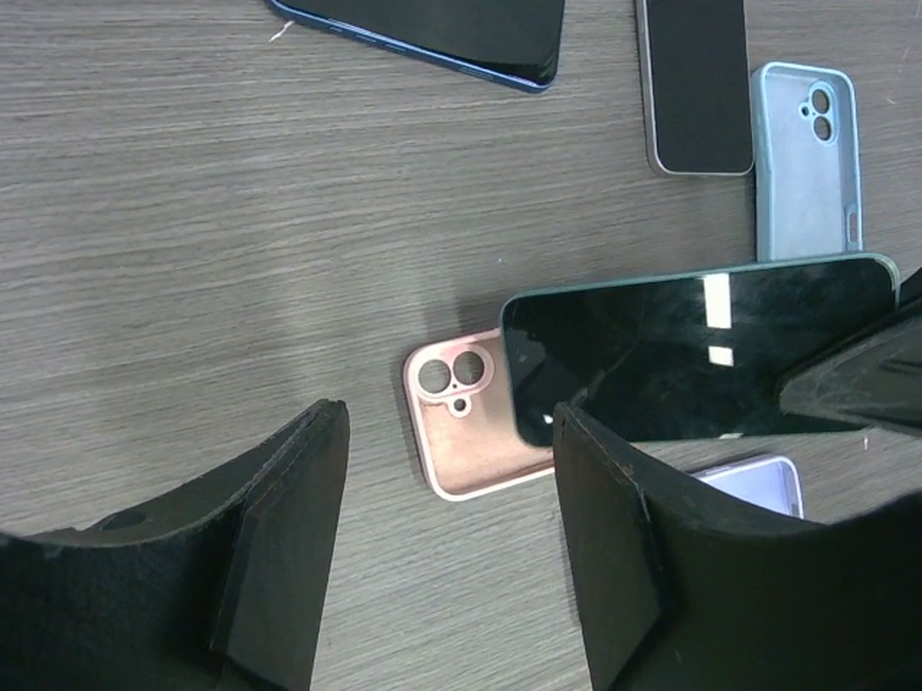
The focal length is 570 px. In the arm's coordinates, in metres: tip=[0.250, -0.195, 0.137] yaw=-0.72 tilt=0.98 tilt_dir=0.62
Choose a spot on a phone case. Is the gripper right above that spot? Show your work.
Phone case: at (476, 454)
Spot straight below the gripper: (368, 404)
Gap right in the image ~ 0.052 m
Gap up in the image ~ -0.025 m
Image right, in the arm's axes = (cos(yaw), sin(yaw)) = (cos(-0.72), sin(-0.72)) = (0.752, -0.659)
Image up, in the arm's axes = (-sin(yaw), cos(yaw)) = (0.659, 0.752)
Move = gap right * image right + gap up * image up = 0.052 * (0.752, -0.659) + (-0.025) * (0.659, 0.752) = (0.023, -0.053) m
Goal = tip + move = (0.250, -0.195) + (0.023, -0.053) = (0.273, -0.248) m
Length of the move = sqrt(0.023**2 + (-0.053)**2) = 0.058 m
Lined up (within 0.02 m)? 0.058 >= 0.02, so no
